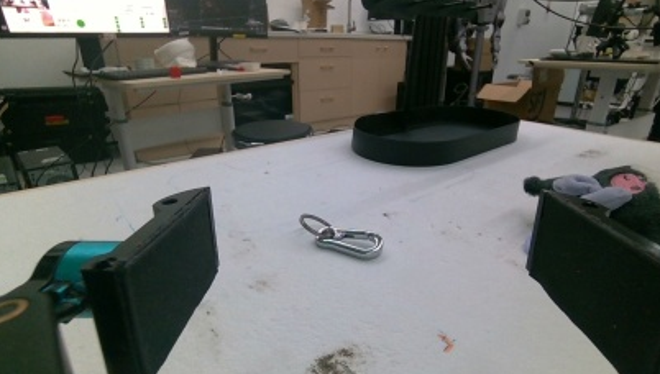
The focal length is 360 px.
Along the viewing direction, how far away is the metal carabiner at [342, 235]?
262mm.

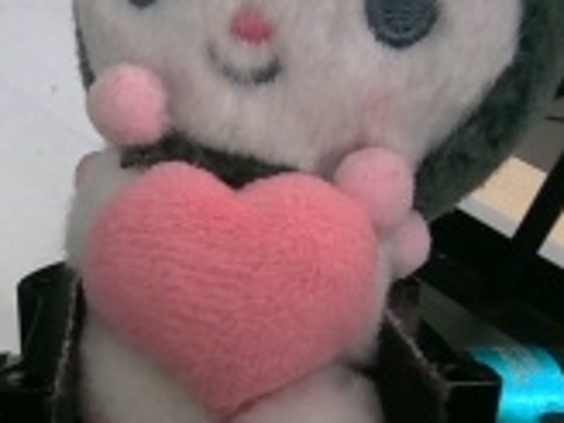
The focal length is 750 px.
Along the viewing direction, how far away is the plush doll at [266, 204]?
82mm.

